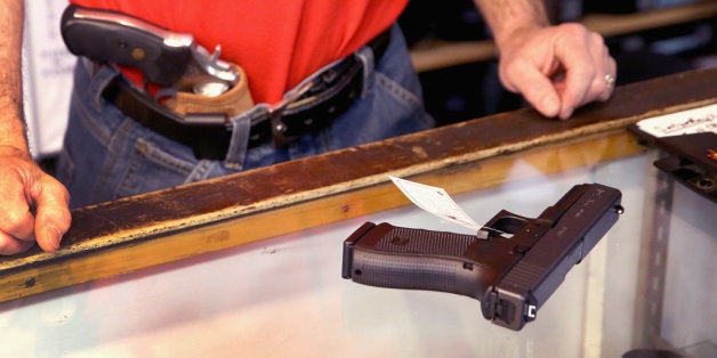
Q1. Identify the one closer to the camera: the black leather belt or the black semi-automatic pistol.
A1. The black semi-automatic pistol.

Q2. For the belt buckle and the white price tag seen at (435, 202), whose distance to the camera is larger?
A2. The belt buckle.

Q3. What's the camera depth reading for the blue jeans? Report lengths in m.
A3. 1.40 meters.

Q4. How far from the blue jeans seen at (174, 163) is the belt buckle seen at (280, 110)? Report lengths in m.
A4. 0.11 meters.

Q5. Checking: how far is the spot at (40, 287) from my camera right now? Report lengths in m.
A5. 1.09 meters.

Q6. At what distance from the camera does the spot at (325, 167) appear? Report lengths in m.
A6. 1.23 meters.

